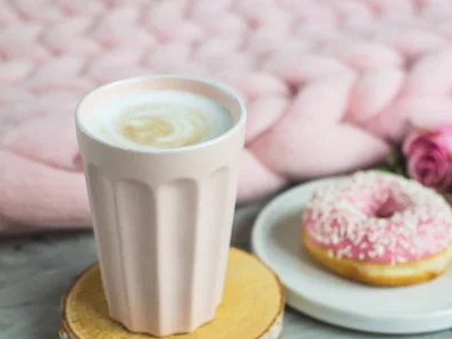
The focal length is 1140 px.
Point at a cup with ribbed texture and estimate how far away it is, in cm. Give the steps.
Position in the image: (161, 212)
Edge pixels: (159, 77), (166, 335)
Size in pixels = √((166 − 159)² + (335 − 77)²) = 258 px
Physical size ≈ 12.6 cm
Depth = focal length × physical size ÷ size in pixels = 1140 × 12.6 ÷ 258 = 55.7 cm
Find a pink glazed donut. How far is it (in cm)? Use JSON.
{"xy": [381, 230], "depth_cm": 64.4}
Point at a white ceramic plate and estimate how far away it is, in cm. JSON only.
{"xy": [377, 302], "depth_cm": 64.1}
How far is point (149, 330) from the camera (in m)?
0.59
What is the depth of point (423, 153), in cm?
73.3
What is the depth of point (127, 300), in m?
0.58
